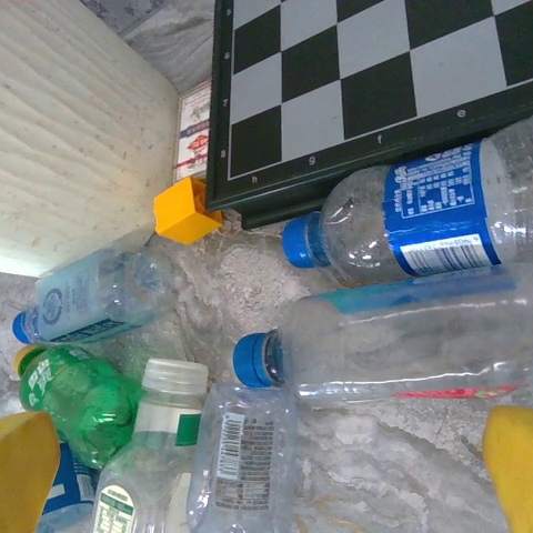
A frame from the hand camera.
1. To help a person at the camera spot the blue-labelled bottle @ column 113, row 291, should I tell them it's left or right of the blue cap @ column 249, row 366?
Left.
2. To make the blue cap @ column 249, row 366 bump the green bottle @ column 91, row 402 by a sideways shove, should the shove go rightward or leftward, as the camera sees it?
Leftward.
3. Without any mirroring error, which side of the gripper does the green bottle @ column 91, row 402 show up on in the camera image, right or left?
Left.
4. If the robot must leave behind whichever item appears nearer the bottom of the photo, which of the blue-labelled bottle @ column 113, row 291 or the green bottle @ column 91, row 402 does it take?
The blue-labelled bottle.
